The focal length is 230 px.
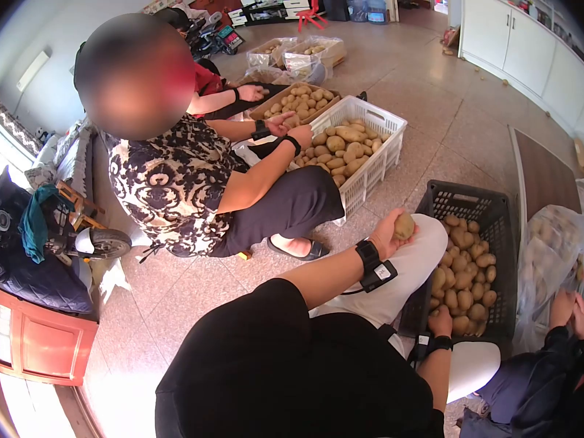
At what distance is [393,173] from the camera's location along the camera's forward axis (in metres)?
0.990

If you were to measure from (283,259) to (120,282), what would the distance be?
1150 millimetres

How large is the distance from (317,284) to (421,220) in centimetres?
29.8

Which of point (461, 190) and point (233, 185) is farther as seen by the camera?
point (461, 190)

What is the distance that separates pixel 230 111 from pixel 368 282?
1074mm

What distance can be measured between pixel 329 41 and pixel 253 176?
176.8 centimetres

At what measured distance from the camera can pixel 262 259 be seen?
96.6 cm

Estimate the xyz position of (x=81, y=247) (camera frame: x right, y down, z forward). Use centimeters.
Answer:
(-118.5, 14.7, 84.0)

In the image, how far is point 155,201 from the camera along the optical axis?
15.46 inches

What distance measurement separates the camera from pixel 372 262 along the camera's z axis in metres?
0.398

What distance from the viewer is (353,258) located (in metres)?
0.394

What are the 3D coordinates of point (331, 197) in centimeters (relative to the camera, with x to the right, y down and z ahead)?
(10.0, -5.5, 57.2)

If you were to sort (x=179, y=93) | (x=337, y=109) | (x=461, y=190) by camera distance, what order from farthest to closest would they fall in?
(x=337, y=109)
(x=461, y=190)
(x=179, y=93)

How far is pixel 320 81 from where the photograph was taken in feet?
4.103

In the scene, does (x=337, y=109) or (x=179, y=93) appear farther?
(x=337, y=109)

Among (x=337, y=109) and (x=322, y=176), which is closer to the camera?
(x=322, y=176)

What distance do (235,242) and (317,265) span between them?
1.231 feet

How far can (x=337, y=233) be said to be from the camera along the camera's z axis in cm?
92.7

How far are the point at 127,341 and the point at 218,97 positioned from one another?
1.447 metres

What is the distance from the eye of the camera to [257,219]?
59.1 centimetres

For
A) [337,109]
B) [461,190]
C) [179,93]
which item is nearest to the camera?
[179,93]

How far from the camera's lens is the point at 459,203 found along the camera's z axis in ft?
2.152

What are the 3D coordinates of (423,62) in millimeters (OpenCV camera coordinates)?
(1279, -1525, 1510)
